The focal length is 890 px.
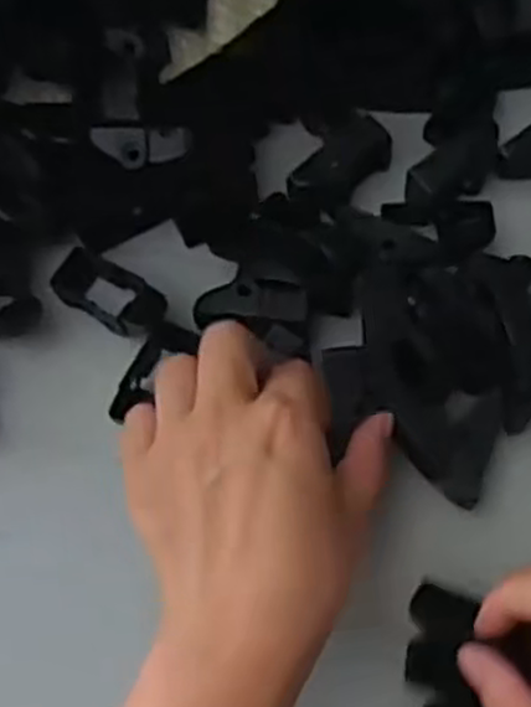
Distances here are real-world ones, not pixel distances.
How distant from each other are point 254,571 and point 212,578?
15 millimetres

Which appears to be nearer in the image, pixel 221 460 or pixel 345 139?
pixel 221 460

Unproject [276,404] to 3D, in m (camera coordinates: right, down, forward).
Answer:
(0.004, 0.018, 0.309)

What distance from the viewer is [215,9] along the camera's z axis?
1.333 feet

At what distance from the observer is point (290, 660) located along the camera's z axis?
0.902 ft

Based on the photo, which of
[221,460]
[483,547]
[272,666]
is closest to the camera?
[272,666]

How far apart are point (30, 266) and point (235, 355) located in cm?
13.1

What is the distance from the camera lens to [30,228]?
41.7cm

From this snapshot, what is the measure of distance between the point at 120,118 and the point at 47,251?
0.211 ft

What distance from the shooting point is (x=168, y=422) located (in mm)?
323

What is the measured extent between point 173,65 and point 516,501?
0.785ft

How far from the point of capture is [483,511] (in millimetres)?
362

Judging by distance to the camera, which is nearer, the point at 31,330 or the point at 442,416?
the point at 442,416

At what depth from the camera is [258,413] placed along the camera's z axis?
0.307 m

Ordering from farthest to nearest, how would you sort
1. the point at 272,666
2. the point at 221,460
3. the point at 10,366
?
the point at 10,366, the point at 221,460, the point at 272,666

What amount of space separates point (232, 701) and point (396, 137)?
27.1cm

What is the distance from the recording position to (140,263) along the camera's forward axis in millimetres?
418

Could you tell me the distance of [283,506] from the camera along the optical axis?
29.0 centimetres

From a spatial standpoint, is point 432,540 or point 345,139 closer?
point 432,540

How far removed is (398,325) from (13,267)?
0.550 feet

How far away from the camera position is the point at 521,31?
431 mm

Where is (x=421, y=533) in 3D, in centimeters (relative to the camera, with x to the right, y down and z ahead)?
(6.3, 7.3, 35.5)

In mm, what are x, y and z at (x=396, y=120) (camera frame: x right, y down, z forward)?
(60, -103, 427)
